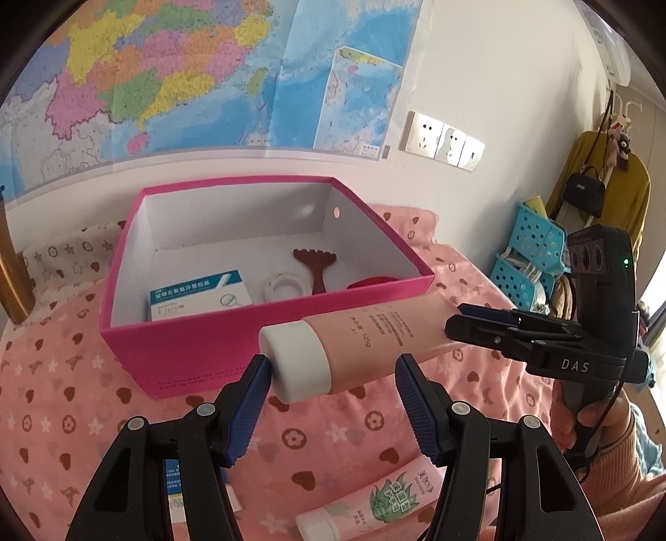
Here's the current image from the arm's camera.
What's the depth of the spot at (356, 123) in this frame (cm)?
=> 35.6
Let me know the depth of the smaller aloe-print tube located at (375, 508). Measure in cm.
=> 13.8
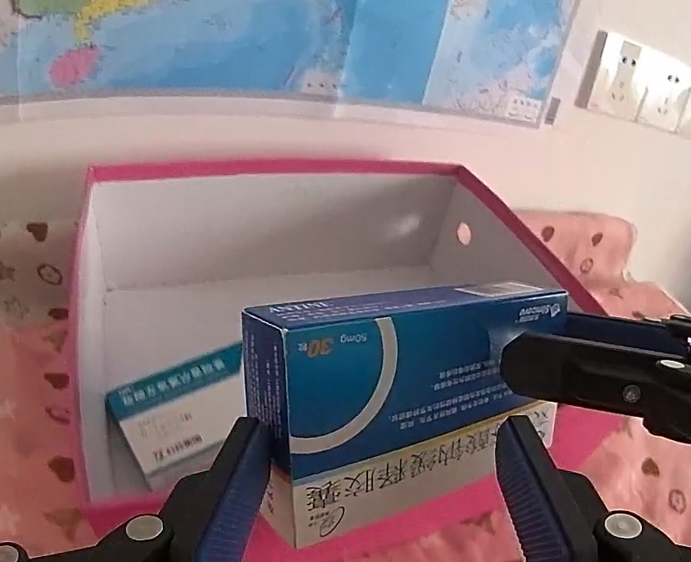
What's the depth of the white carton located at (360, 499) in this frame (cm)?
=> 12.1
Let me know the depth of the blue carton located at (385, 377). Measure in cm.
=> 12.0
